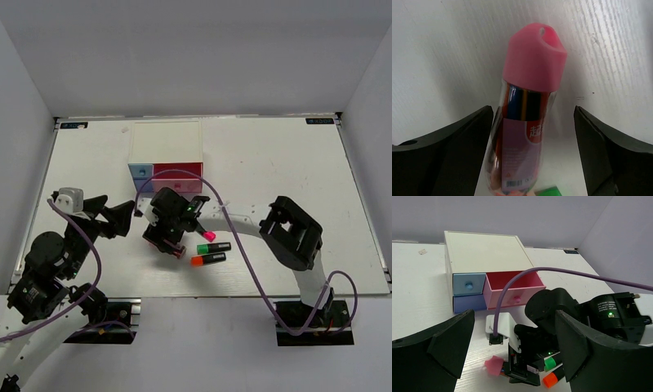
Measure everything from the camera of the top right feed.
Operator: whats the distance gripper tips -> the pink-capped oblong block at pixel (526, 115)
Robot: 1.2 in in a straight line.
